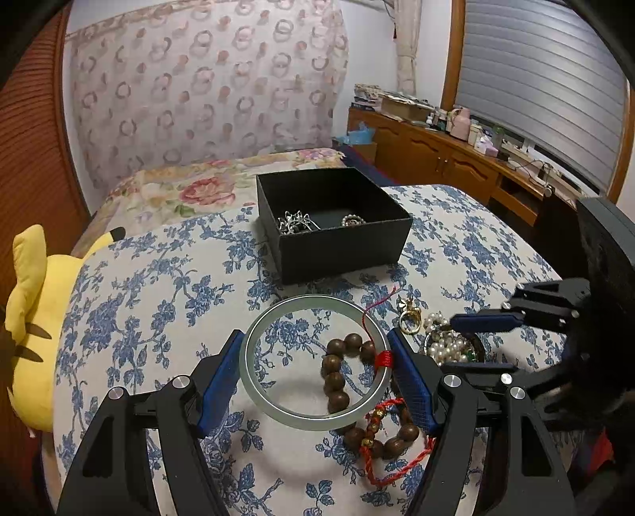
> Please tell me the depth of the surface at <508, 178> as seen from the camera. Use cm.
97.2
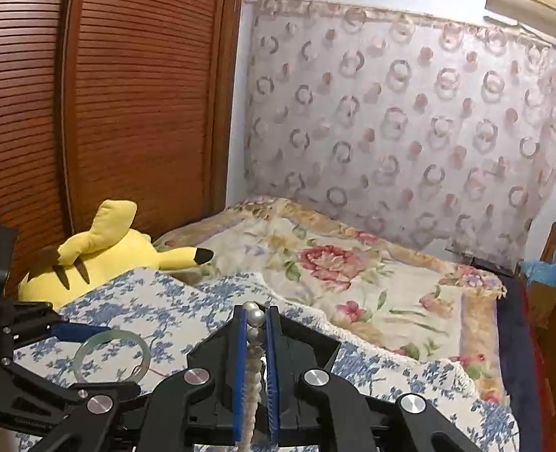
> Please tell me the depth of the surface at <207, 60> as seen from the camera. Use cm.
119.2
